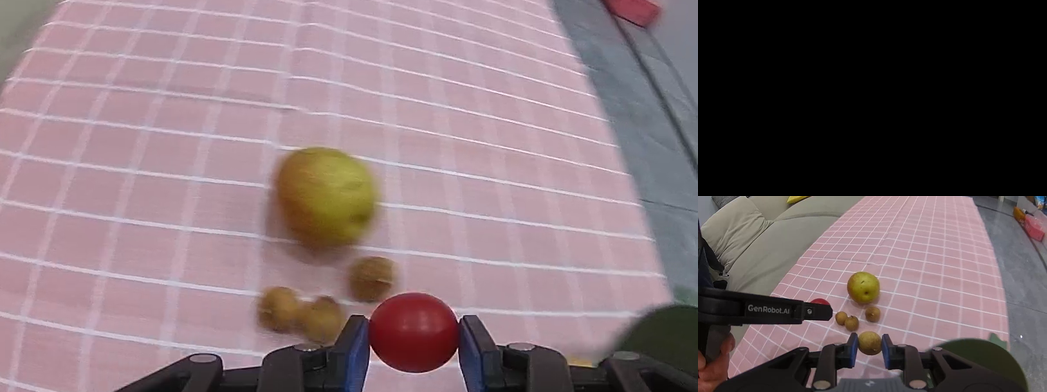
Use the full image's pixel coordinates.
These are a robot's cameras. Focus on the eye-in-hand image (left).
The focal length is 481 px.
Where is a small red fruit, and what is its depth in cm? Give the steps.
Position in the image: (414, 331)
Edge pixels: (414, 292), (414, 373)
Size in pixels = 373 - 292 = 81 px
Real size ≈ 2.6 cm
Depth = focal length * real size / size in pixels = 481 * 2.6 / 81 = 15.4 cm
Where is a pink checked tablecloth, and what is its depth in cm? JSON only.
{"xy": [301, 10], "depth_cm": 43.7}
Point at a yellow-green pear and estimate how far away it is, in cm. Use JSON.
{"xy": [326, 196], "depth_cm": 26.1}
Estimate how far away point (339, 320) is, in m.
0.26
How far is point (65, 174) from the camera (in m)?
0.26
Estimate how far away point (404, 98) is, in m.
0.41
